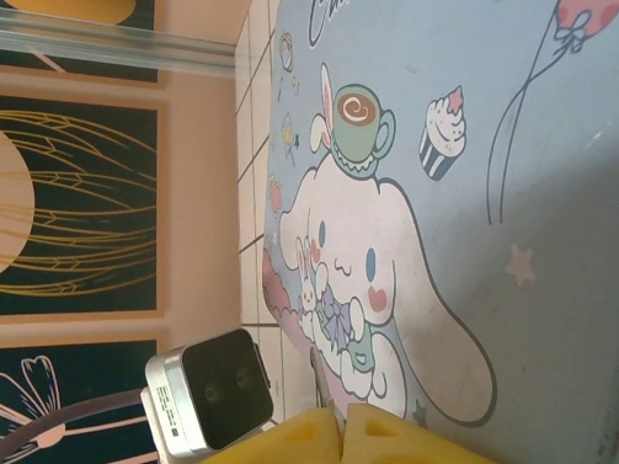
Which is farther from the spot the photo was taken from, the box lid at (491, 176) or the spot at pixel (150, 299)?
the spot at pixel (150, 299)
does the spot at pixel (43, 127) exceed 200 centimetres in distance from the camera
(Y/N)
N
How far is the spot at pixel (448, 169) from where the picture was taken?
8.4 centimetres
